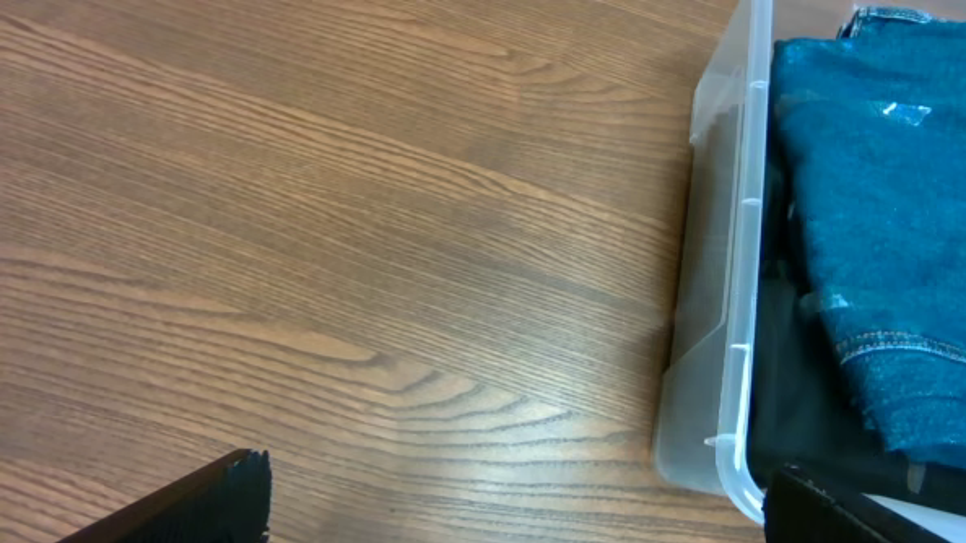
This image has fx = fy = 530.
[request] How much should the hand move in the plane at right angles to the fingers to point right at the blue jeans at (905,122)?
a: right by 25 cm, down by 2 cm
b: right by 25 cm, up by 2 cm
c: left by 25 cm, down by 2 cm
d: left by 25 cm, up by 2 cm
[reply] b
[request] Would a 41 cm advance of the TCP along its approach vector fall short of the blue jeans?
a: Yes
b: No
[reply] b
